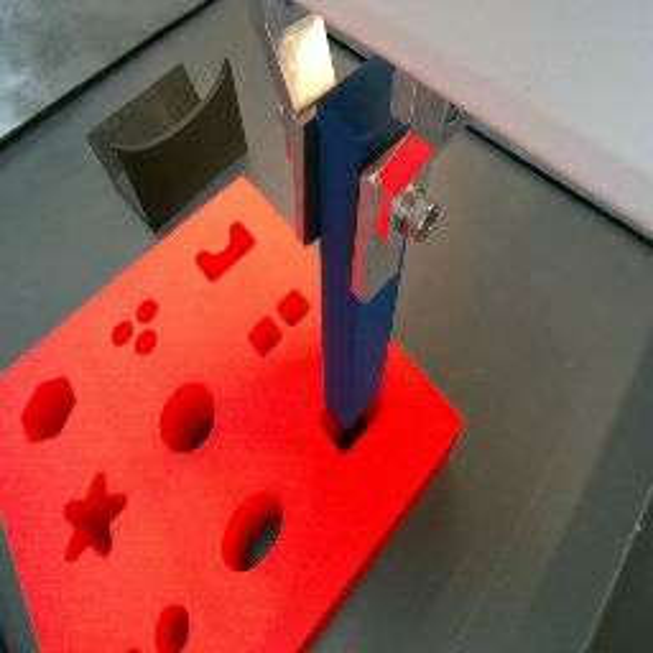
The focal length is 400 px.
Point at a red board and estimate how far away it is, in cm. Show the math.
Position in the image: (128, 529)
Edge pixels: (65, 324), (325, 618)
Apparent span = √((325 − 65)² + (618 − 324)²) = 392 px
True span ≈ 23.2 cm
Depth = focal length × true span / apparent span = 400 × 23.2 / 392 = 23.7 cm
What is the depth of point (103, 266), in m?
0.37
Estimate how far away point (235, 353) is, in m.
0.27
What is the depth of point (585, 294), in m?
0.32
